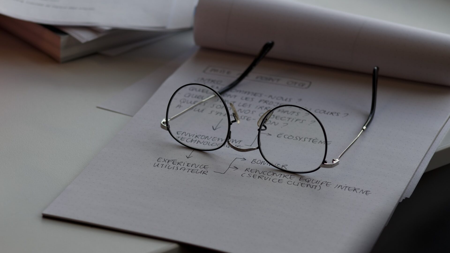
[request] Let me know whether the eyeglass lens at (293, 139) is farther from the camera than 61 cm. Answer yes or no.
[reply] No
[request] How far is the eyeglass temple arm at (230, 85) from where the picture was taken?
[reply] 53.1 cm
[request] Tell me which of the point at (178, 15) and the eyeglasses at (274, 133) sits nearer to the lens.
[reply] The eyeglasses at (274, 133)
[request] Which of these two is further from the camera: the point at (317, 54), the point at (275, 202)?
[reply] The point at (317, 54)
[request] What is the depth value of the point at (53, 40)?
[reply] 54.8 cm
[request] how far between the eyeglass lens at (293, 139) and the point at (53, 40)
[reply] 23.7 cm
